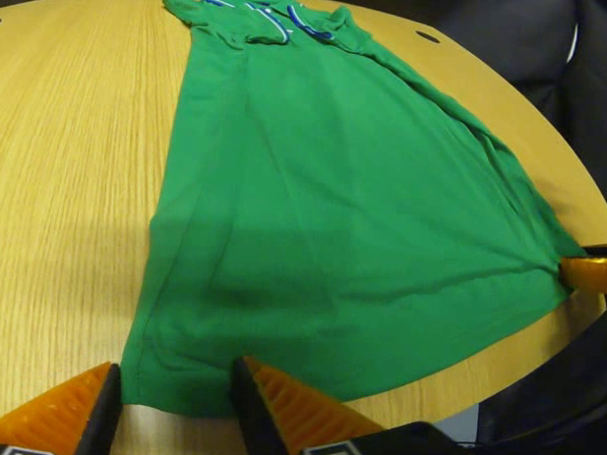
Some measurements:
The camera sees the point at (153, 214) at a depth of 0.159 metres.
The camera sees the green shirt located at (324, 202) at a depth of 0.200 metres.
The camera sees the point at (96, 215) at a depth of 0.146 metres.
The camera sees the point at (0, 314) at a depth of 0.097 metres.
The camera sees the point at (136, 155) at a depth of 0.175 metres.
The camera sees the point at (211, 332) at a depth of 0.138 metres.
